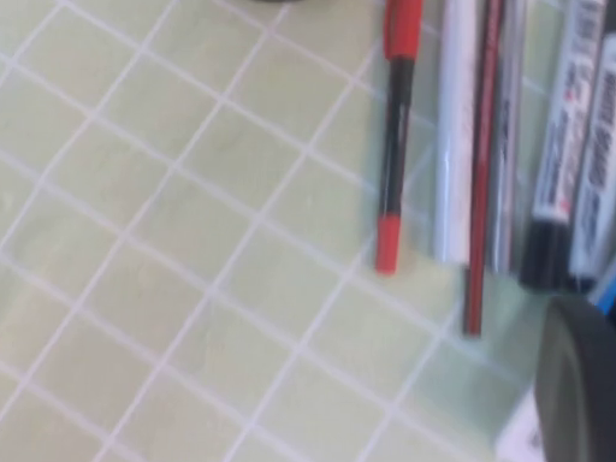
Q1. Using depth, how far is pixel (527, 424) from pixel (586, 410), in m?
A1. 0.209 meters

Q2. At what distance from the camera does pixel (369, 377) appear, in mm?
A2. 315 millimeters

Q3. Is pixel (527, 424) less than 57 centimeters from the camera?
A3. yes

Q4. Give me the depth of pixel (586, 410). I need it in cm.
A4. 8.2 centimeters

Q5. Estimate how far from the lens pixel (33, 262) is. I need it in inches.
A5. 13.4 inches

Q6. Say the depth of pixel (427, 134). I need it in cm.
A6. 32.8 centimeters

